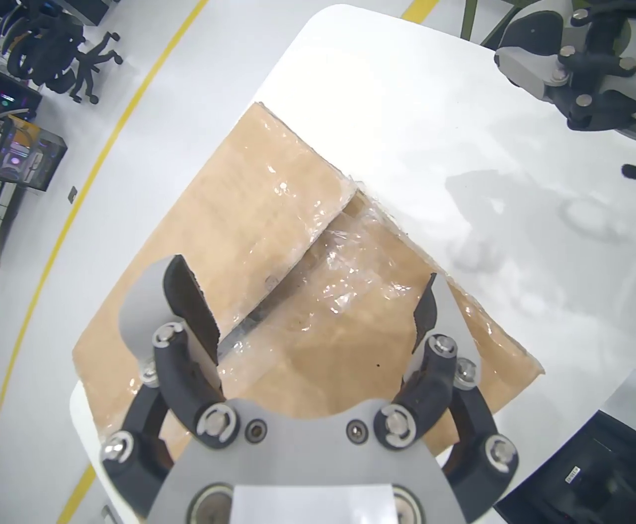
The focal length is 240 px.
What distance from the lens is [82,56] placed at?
1599 mm

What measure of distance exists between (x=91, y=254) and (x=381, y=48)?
6.589ft

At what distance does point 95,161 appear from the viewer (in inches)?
64.60

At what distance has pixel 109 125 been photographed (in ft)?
5.356

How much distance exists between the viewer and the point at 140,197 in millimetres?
1407

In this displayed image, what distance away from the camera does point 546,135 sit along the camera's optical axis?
24.4 centimetres

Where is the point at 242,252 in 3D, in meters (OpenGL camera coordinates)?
(-0.047, 0.008, -0.166)

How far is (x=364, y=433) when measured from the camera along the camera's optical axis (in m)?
0.059

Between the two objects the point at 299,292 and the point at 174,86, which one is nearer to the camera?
the point at 299,292

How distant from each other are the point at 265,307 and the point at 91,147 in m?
2.414

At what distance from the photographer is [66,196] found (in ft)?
5.715

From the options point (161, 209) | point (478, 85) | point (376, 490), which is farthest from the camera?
point (161, 209)

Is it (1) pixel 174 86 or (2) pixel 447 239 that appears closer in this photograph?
(2) pixel 447 239

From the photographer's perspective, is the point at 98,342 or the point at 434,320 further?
the point at 98,342

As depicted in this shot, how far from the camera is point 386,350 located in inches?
5.20

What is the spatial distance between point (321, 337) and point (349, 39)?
0.432 meters

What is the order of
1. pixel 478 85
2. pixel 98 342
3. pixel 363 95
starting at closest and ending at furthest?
1. pixel 98 342
2. pixel 478 85
3. pixel 363 95

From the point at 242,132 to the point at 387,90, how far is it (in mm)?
247

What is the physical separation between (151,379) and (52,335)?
8.065 ft

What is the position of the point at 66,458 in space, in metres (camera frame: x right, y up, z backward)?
(-1.681, -1.348, -1.426)

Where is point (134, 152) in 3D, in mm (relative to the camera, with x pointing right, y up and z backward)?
(-1143, 724, -1482)

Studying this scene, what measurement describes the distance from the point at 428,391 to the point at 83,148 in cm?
263.9

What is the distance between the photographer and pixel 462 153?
27.7cm
